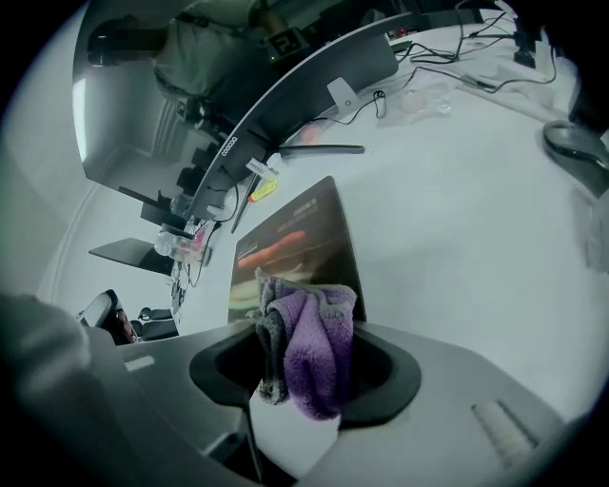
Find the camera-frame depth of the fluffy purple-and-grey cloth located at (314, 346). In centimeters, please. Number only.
6.7

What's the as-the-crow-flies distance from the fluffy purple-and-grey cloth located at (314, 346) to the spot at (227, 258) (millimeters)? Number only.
320

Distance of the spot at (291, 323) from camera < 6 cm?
no

